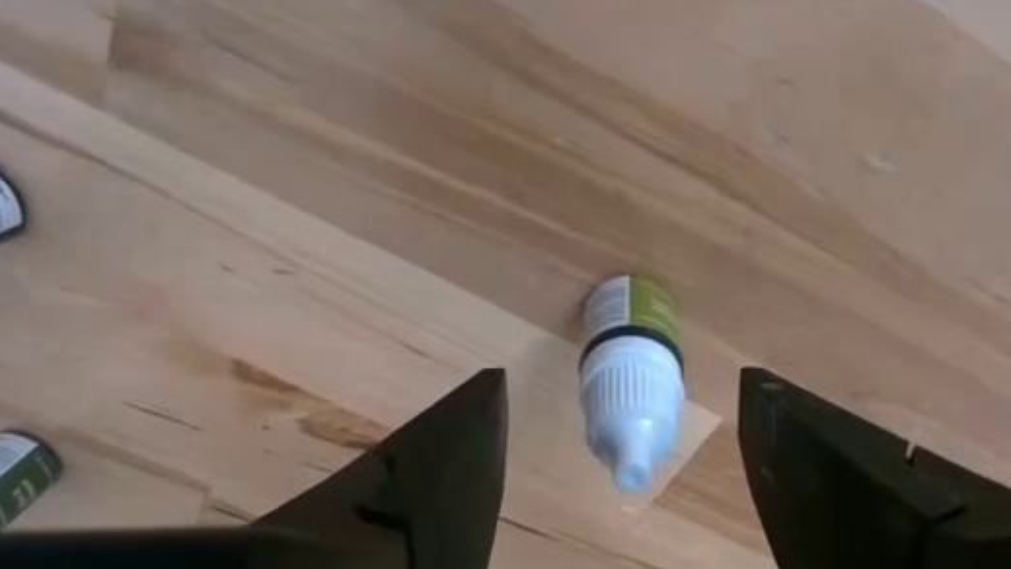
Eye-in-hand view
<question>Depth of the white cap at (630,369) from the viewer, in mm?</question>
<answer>Around 102 mm.</answer>
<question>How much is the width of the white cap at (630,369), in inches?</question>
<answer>That'd be about 0.6 in.</answer>
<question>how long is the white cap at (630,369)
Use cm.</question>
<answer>I'd say 2.5 cm.</answer>
